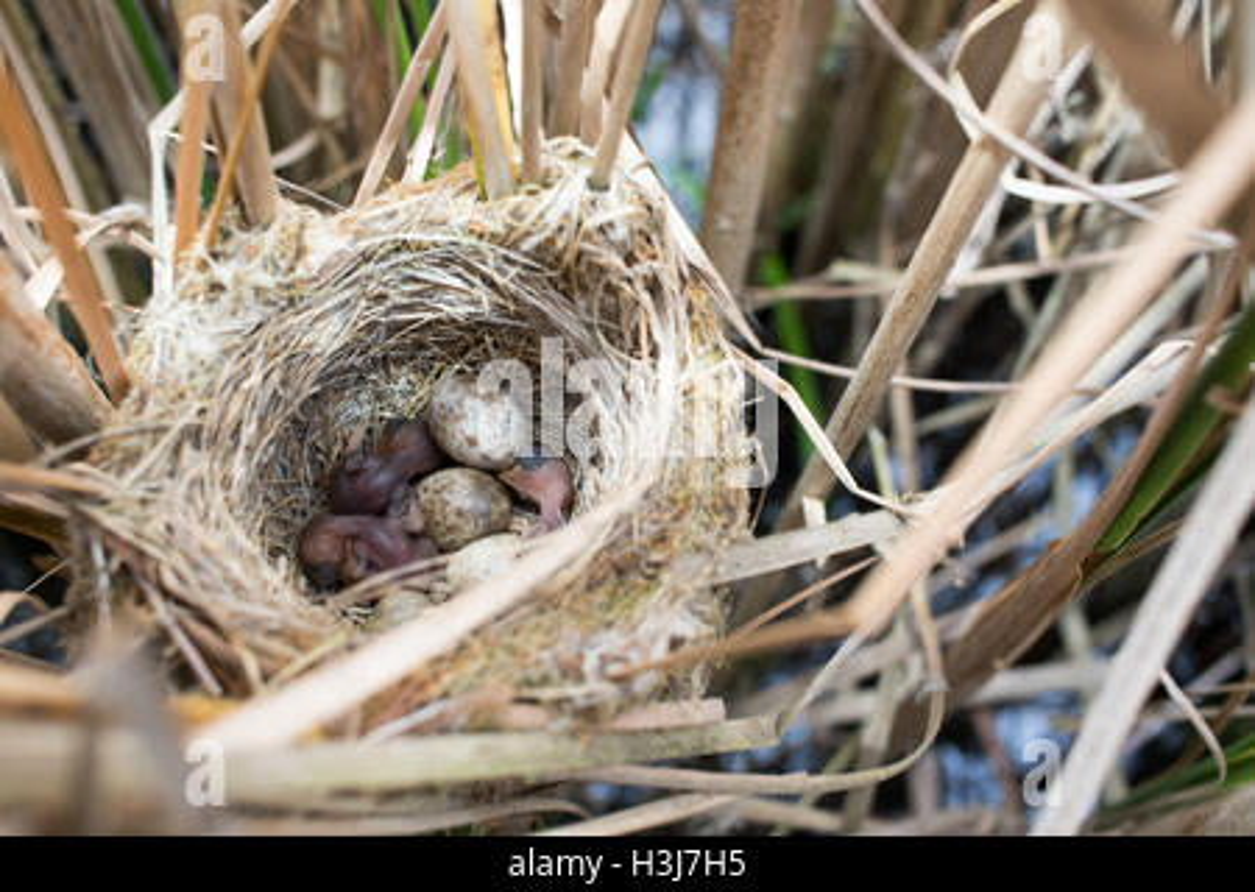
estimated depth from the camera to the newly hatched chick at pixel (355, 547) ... 0.287 metres.
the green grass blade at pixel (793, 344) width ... 0.007 metres.
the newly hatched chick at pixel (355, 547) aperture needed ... 0.013 metres.
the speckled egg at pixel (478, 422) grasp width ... 0.017 metres.
